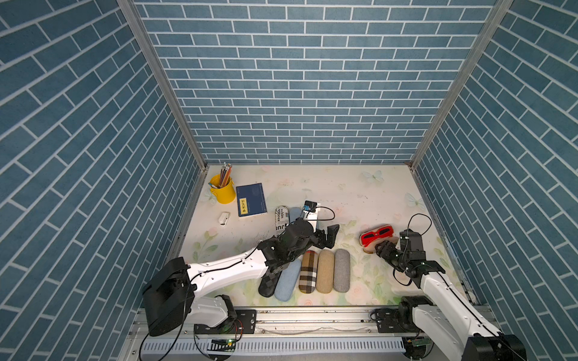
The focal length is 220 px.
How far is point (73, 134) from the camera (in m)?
0.55
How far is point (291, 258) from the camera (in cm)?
61.8
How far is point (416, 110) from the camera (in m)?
1.01
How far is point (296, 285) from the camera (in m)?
0.82
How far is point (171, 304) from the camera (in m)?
0.41
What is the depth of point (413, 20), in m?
0.75
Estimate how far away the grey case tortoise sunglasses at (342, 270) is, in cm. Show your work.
Endpoints: (342, 248), (342, 291)
Real span ≈ 15.7 cm
Span in pixels = 291 - 248 = 43 px
Distance from the camera = focal length × real span / span in pixels = 220 × 15.7 / 43 = 80.3 cm
